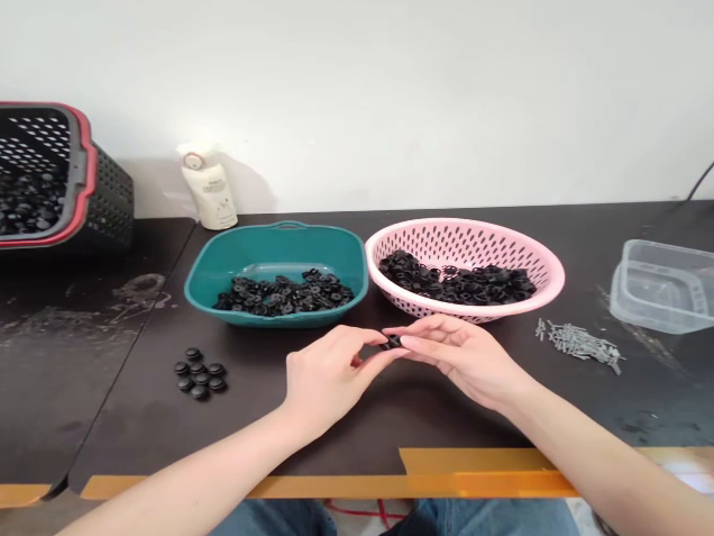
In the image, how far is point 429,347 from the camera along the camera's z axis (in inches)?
12.62

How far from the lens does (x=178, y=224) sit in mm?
666

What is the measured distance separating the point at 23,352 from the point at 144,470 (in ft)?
0.871

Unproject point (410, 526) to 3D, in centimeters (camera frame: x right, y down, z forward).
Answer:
(8.0, 52.1, 51.1)

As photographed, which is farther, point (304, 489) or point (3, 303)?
point (3, 303)

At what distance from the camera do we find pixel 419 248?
574 mm

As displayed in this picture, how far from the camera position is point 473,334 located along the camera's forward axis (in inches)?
13.56

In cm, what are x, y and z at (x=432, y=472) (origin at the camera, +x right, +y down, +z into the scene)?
(6.6, 24.0, 30.6)

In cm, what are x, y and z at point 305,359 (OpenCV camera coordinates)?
(-4.5, 10.4, 29.3)

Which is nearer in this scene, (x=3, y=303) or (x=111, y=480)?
(x=111, y=480)

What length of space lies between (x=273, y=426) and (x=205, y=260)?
0.920 feet

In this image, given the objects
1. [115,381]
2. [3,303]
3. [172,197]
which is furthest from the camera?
[172,197]

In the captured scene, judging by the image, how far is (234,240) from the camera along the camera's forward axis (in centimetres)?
49.5

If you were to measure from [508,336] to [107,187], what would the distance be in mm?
623

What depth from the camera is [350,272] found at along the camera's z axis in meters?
0.514

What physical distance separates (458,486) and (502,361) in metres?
0.147

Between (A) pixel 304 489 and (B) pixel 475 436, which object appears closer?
(A) pixel 304 489

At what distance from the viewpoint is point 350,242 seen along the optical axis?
1.695 feet

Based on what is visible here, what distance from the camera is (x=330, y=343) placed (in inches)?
11.56

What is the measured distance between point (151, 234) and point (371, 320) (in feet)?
1.512

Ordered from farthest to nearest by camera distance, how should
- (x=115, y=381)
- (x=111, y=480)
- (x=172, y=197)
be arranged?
1. (x=172, y=197)
2. (x=115, y=381)
3. (x=111, y=480)

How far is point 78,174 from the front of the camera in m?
0.409

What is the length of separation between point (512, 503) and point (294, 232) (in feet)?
1.798
